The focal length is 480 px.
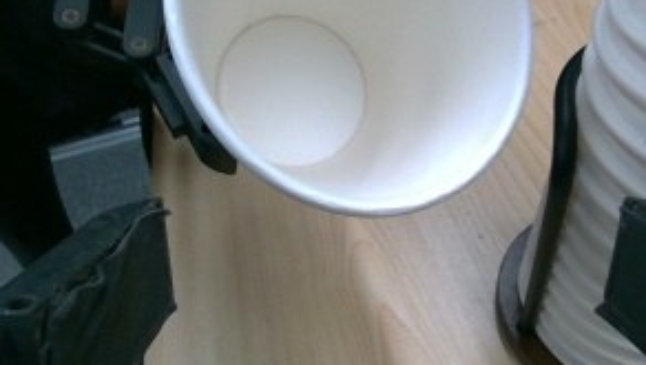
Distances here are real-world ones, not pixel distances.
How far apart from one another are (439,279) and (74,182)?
123.6 centimetres

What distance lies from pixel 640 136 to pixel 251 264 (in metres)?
0.214

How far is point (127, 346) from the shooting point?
74 mm

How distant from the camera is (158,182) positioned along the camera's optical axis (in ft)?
1.112

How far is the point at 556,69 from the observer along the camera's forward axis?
0.346 m

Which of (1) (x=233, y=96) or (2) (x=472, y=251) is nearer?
(1) (x=233, y=96)

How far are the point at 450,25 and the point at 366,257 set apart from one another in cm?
15.8

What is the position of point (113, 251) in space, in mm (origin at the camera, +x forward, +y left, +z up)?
(71, 30, -10)

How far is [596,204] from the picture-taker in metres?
0.136

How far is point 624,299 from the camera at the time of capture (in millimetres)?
81

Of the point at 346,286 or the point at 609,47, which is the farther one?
the point at 346,286

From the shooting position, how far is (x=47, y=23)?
258 millimetres

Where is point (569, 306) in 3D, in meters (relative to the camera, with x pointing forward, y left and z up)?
(0.175, -0.092, -0.046)

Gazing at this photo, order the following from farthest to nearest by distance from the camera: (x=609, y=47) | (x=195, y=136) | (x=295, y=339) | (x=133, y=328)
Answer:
(x=295, y=339), (x=195, y=136), (x=609, y=47), (x=133, y=328)

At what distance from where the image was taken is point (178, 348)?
0.254 metres

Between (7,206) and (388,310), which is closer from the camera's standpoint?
(388,310)

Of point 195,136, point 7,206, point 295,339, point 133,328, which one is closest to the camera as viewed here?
point 133,328

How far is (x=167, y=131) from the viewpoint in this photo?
1.225ft

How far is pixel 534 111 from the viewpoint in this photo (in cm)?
32.2

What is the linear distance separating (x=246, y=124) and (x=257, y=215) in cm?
14.4

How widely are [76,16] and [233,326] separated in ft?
0.549

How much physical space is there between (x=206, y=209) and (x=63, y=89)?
11.4cm

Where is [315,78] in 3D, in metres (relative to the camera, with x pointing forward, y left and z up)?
(0.175, 0.003, 0.038)
